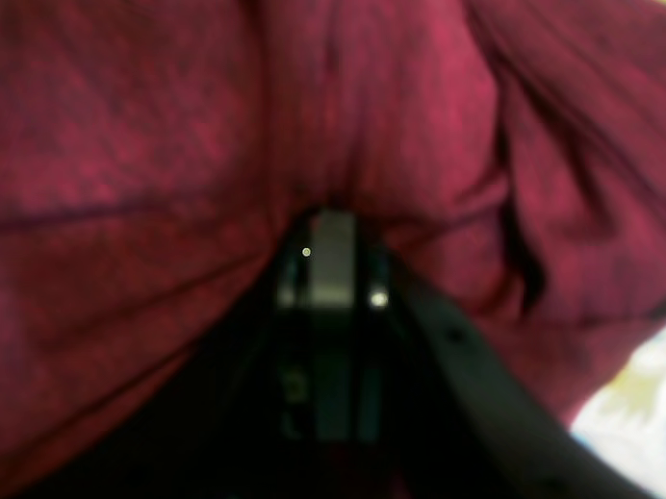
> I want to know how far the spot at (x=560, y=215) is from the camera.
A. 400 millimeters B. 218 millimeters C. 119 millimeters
C
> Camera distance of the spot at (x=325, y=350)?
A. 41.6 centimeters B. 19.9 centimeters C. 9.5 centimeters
C
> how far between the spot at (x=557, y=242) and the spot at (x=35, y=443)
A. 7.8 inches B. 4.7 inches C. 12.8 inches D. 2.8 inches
B
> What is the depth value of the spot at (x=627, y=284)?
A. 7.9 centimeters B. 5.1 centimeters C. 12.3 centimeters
C
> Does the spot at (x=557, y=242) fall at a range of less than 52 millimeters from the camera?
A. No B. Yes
A
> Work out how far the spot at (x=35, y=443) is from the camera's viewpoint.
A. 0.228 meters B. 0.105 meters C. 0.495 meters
B
